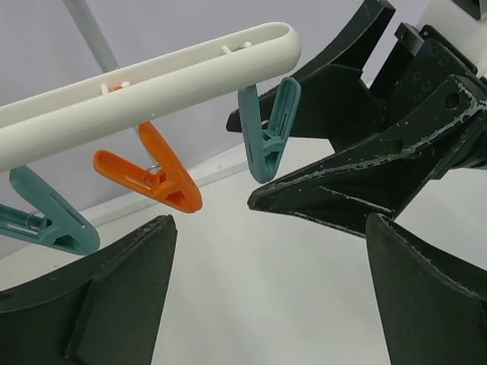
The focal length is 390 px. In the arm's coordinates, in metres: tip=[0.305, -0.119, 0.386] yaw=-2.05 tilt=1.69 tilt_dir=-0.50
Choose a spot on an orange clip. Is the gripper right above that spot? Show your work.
Orange clip: at (156, 174)
Spot straight below the gripper: below the image
Offset right in the image ≈ -0.054 m
Offset up in the image ≈ 0.036 m
Image right, in the arm's axes = (cos(yaw), sin(yaw)) = (cos(-2.05), sin(-2.05)) = (-0.461, -0.887)
Image up, in the arm's axes = (-sin(yaw), cos(yaw)) = (0.887, -0.461)
Move = offset right × image right + offset up × image up = -0.054 × (-0.461, -0.887) + 0.036 × (0.887, -0.461) = (0.057, 0.031) m
Target = tip + move = (0.305, -0.119) + (0.057, 0.031) = (0.362, -0.088) m
Distance to move = √(0.057² + 0.031²) = 0.065 m
Lined up (within 0.02 m)? 0.065 ≥ 0.02, so no
